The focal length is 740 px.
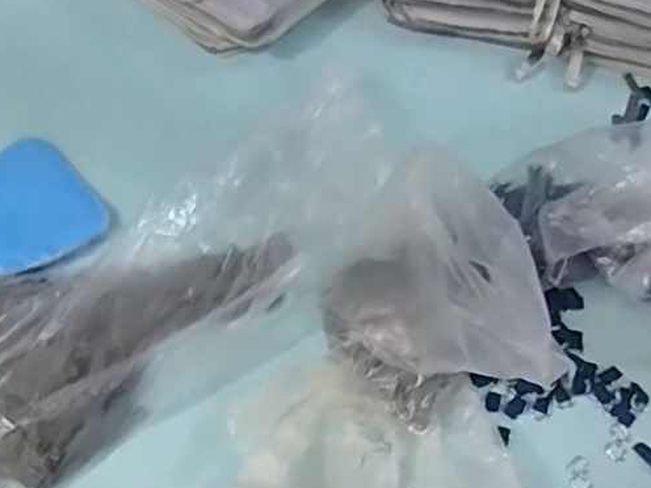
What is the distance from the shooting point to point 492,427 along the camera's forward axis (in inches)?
25.74

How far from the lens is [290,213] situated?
741 millimetres

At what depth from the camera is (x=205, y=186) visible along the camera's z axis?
78.0cm

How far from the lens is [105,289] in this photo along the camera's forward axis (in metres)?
0.71

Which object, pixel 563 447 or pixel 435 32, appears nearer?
pixel 563 447

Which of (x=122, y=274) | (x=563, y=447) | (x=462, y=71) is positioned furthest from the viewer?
(x=462, y=71)

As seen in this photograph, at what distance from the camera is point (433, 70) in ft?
3.03

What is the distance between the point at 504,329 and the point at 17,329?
0.44m

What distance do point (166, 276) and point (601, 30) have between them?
1.918 ft

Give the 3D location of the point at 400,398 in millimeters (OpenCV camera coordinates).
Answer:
(67, 136, 648)

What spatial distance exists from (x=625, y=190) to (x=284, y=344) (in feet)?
1.18

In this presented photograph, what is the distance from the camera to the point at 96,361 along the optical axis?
68.4 centimetres

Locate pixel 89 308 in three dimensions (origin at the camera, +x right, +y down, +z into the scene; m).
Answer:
(-0.218, 0.060, 0.690)

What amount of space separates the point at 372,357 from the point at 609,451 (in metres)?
0.23

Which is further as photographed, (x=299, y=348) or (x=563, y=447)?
(x=299, y=348)

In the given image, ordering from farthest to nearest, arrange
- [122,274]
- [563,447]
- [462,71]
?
1. [462,71]
2. [122,274]
3. [563,447]

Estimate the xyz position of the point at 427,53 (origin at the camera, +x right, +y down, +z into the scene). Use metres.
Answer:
(0.128, -0.239, 0.934)

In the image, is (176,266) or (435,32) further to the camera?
(435,32)

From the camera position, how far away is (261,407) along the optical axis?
25.73 inches

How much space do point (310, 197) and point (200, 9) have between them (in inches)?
13.33

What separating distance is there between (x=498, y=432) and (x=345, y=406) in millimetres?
138

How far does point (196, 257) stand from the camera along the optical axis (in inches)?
29.19

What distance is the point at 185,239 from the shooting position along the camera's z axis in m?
0.75
